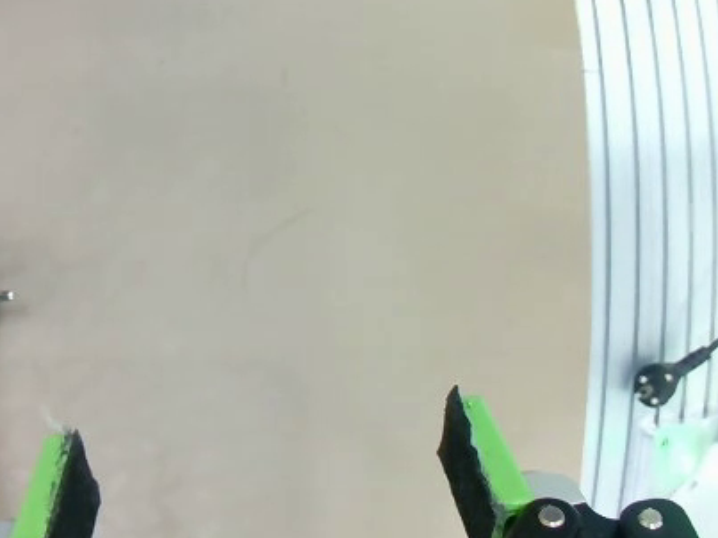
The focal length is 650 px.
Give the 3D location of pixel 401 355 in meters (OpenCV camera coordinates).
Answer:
(0.021, 0.041, 0.308)

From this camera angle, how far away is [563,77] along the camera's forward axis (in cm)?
31.9

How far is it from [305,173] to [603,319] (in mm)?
313

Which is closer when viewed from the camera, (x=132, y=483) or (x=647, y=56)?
(x=132, y=483)

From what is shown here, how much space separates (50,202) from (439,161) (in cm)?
18.3

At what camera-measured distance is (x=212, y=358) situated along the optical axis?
0.950ft

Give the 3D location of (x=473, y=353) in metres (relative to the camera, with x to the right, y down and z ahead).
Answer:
(0.057, 0.042, 0.316)

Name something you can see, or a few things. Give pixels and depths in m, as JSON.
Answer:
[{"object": "tan table", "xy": [296, 100], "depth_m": 0.291}]

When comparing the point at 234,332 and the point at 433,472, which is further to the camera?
the point at 433,472

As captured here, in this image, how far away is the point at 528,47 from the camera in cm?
31.4

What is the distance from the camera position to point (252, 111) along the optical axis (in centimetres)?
28.7

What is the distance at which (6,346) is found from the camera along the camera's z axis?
26.8 cm

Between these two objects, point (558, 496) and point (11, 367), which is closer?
point (558, 496)

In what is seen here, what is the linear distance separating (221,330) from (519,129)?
176mm

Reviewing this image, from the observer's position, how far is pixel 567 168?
0.322 m

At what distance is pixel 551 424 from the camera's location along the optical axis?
0.329m

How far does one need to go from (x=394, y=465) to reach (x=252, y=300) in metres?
0.109

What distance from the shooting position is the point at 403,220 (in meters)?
0.305
